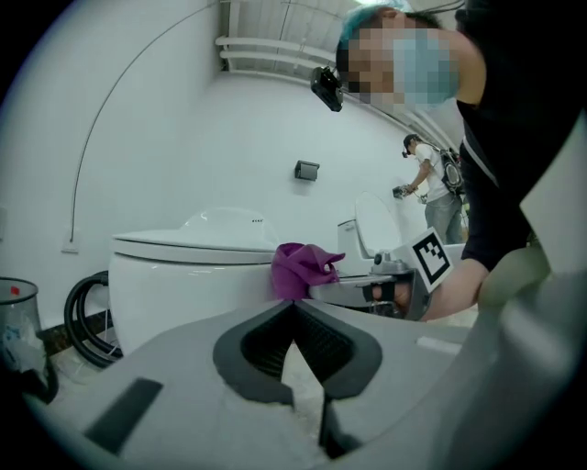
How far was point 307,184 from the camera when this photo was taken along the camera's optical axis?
107.1 cm

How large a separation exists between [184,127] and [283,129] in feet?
3.049

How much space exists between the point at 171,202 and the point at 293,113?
139.1 centimetres

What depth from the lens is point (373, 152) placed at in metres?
1.335

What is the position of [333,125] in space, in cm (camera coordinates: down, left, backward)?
(-117.2, -43.8, -125.6)

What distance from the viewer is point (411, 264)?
0.456 feet

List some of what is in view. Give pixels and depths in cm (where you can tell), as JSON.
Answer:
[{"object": "bowl", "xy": [184, 285]}, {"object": "cloth", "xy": [302, 268], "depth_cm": 16.5}]

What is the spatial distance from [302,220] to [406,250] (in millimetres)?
882

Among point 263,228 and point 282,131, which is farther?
point 282,131

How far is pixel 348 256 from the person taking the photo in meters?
0.746

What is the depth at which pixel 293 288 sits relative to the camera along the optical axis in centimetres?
16.8

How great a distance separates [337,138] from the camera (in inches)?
48.47

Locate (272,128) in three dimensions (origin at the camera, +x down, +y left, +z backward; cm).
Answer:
(-93.8, 18.4, -107.4)

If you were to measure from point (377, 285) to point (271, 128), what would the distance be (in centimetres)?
140.3

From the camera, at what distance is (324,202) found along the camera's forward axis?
3.558 feet

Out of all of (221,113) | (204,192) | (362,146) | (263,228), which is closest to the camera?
(263,228)

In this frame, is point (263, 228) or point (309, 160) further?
point (309, 160)

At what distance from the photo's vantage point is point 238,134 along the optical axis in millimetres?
994
